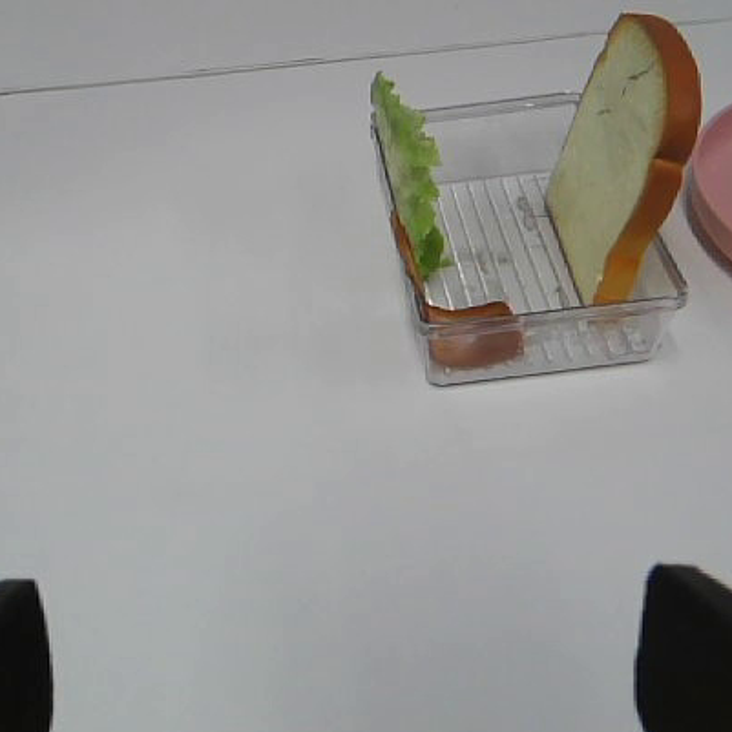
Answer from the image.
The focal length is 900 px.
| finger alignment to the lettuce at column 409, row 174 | Right by 44 mm; up by 14 mm |
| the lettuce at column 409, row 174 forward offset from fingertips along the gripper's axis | 388 mm |
